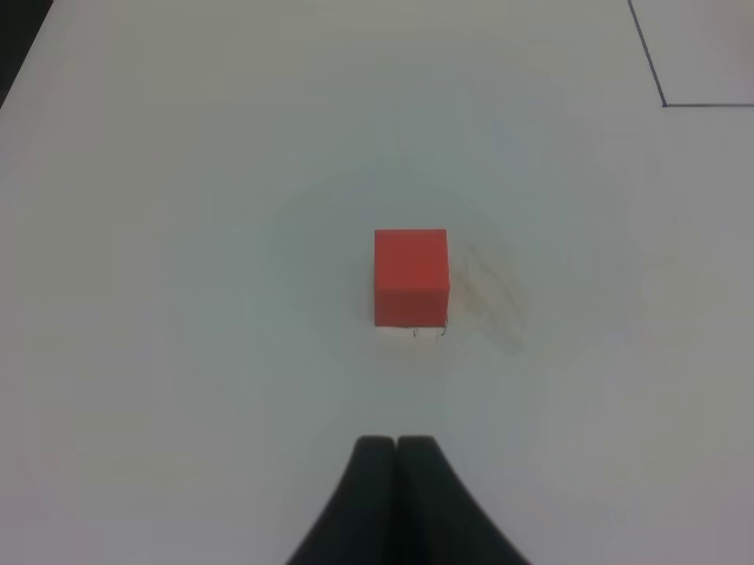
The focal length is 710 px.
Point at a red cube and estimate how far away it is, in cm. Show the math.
Location: (412, 273)
Opposite edges: (412, 230), (412, 326)
Size in pixels = 326 - 230 = 96 px
Actual size ≈ 5.4 cm
Depth = focal length × actual size / size in pixels = 710 × 5.4 / 96 = 39.9 cm
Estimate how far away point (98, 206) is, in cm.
44.0
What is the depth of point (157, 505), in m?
0.344
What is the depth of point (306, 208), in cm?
44.3
